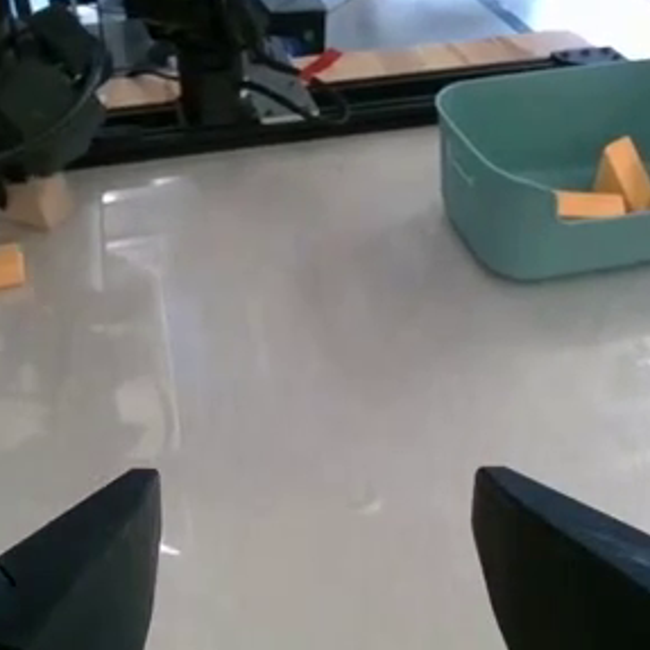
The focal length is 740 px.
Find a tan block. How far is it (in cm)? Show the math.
Position in the image: (39, 202)
Edges: (3, 212), (72, 198)
Apparent size = sqrt((72 - 3)**2 + (212 - 198)**2) = 70 px
Real size ~ 5.2 cm
Distance = focal length * real size / apparent size = 740 * 5.2 / 70 = 55.0 cm
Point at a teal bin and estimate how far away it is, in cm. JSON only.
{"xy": [528, 123], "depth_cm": 51.8}
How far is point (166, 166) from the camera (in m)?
0.598
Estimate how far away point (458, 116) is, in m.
0.499
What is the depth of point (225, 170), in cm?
58.6
